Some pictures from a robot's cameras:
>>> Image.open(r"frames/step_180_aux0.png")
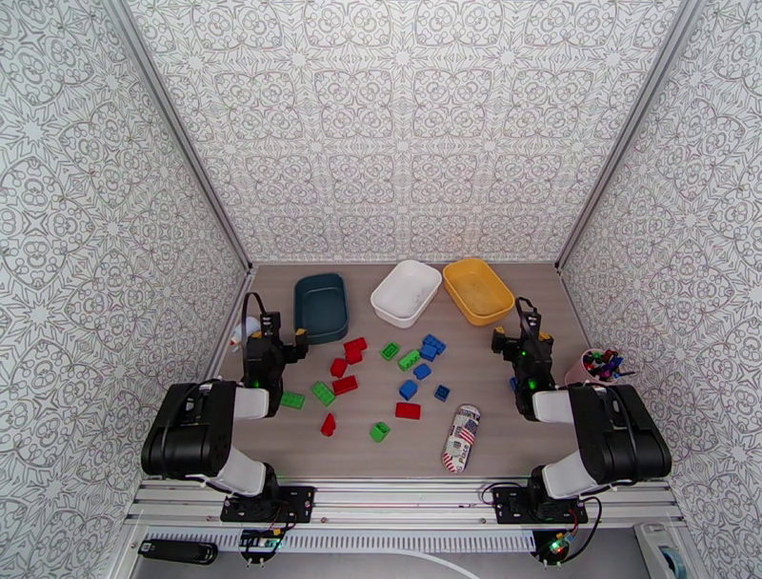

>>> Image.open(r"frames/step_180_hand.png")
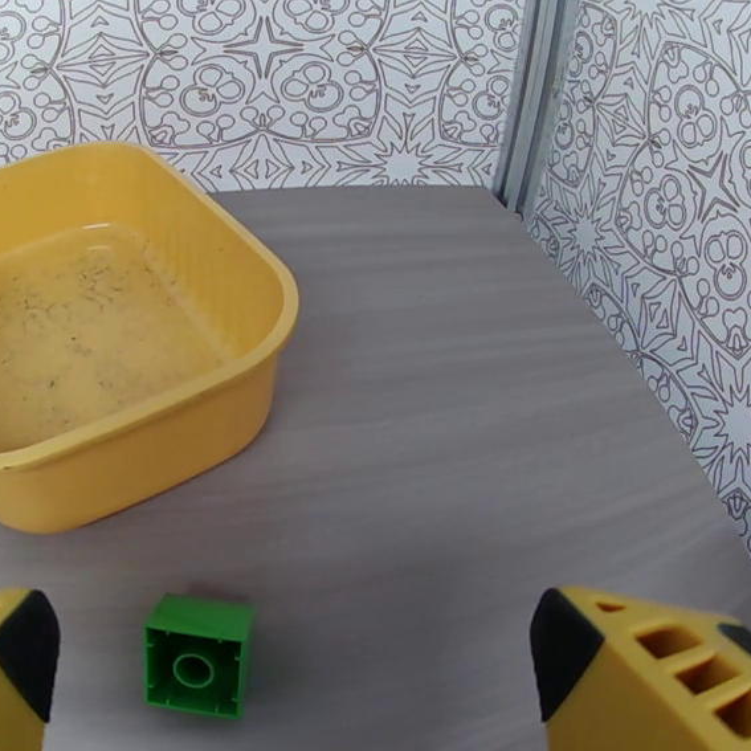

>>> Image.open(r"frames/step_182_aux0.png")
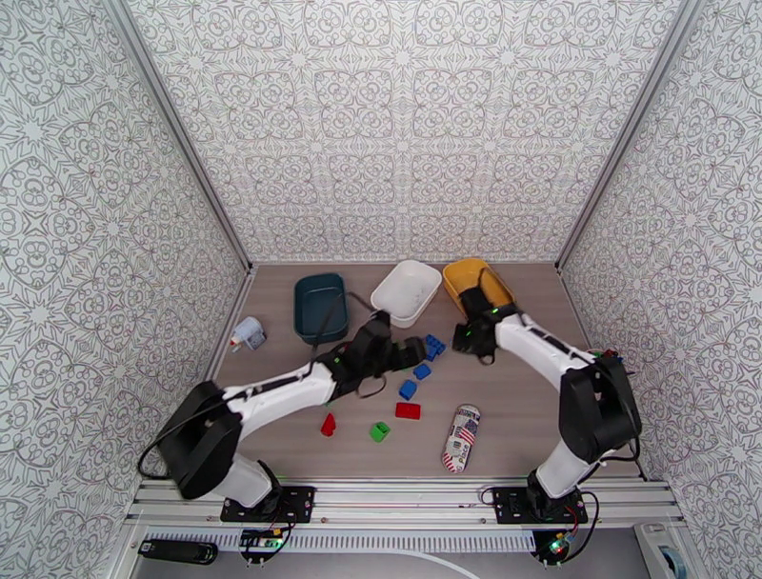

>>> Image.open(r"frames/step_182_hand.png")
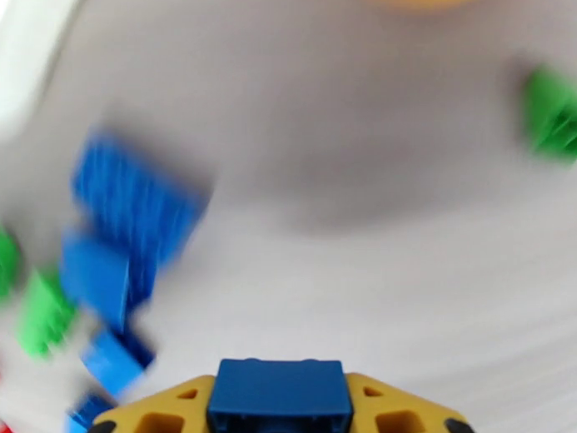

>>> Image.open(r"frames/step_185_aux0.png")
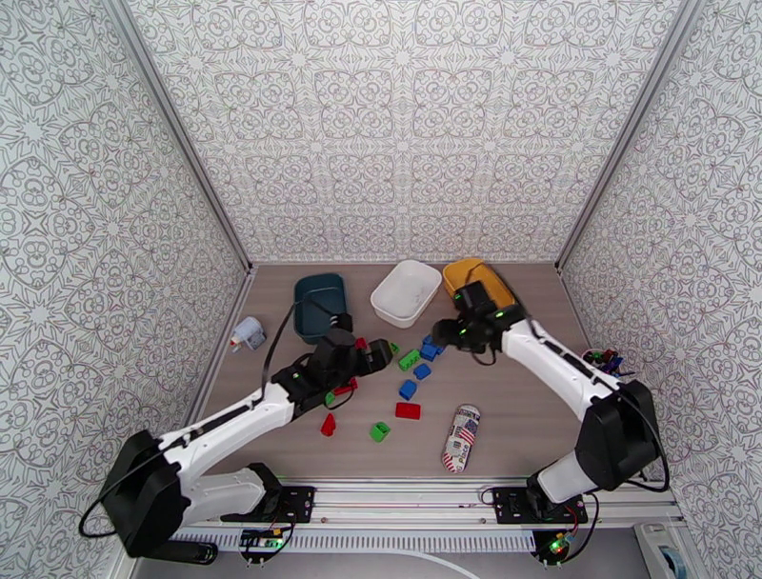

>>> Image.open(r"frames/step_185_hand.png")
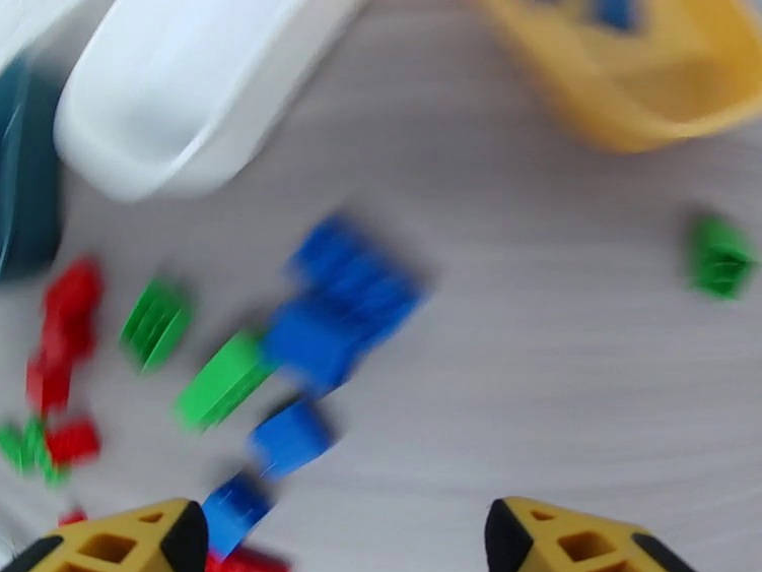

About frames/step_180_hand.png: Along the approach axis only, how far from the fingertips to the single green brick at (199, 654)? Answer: 1.2 inches
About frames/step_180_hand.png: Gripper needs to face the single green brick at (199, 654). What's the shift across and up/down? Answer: left 1.3 inches, then down 2.4 inches
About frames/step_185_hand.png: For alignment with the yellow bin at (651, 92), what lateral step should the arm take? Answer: right 6.6 inches
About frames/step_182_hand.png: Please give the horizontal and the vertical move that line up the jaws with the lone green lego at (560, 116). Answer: right 4.6 inches, then up 2.9 inches
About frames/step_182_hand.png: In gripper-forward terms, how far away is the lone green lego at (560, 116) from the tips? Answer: 2.3 inches
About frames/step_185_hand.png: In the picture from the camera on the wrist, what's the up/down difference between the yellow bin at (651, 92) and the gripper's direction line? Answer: up 4.7 inches
